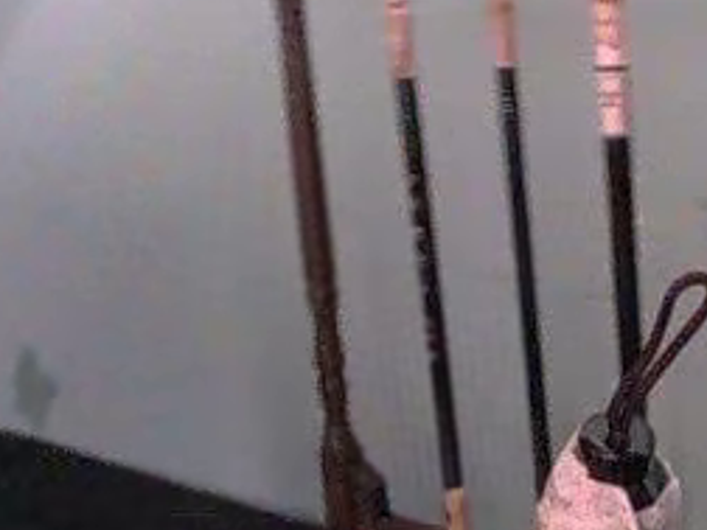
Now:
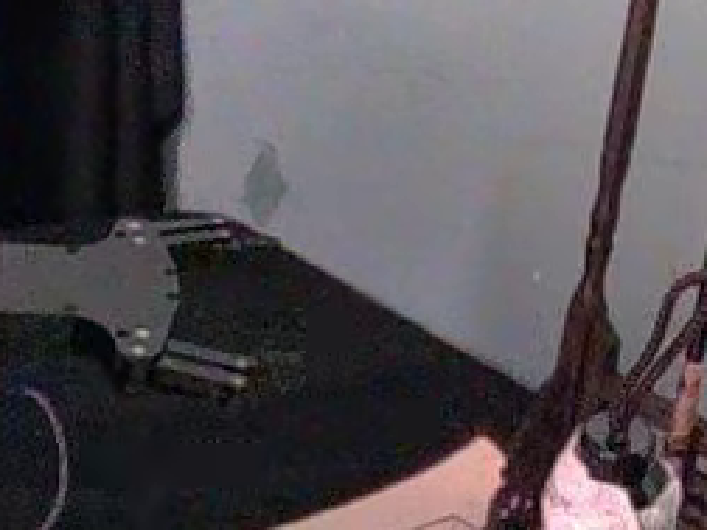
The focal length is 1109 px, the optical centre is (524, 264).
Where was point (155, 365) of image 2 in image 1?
out of view
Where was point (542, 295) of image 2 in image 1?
hidden
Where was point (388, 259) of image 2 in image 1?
[172, 434]
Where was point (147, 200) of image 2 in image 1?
out of view
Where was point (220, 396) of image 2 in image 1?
out of view
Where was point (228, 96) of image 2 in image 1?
out of view
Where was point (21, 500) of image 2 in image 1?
out of view
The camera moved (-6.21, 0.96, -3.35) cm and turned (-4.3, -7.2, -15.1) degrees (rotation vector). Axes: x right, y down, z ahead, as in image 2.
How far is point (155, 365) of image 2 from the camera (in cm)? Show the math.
In image 1: out of view, so can't triangulate
Depth by eye ≈ 45.7 cm
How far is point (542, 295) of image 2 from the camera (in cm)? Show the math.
In image 1: hidden, so can't triangulate
Depth by eye ≈ 72.7 cm
